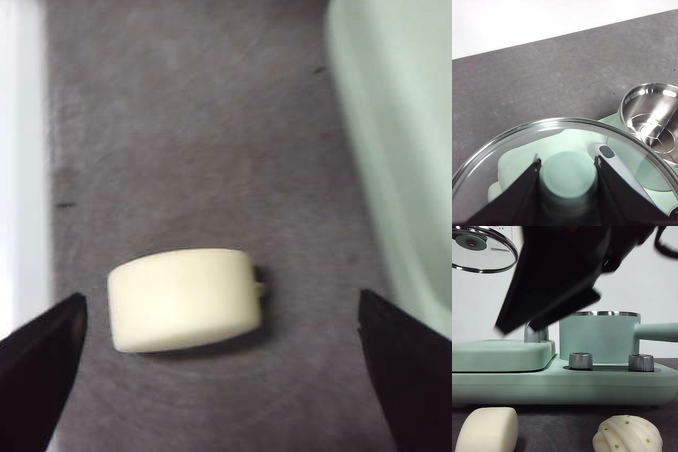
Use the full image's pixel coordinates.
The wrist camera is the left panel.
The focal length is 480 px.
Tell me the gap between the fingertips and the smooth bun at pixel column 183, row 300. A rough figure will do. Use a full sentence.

Distance from the claw tips to the smooth bun at pixel column 183, row 300 is estimated at 7 centimetres.

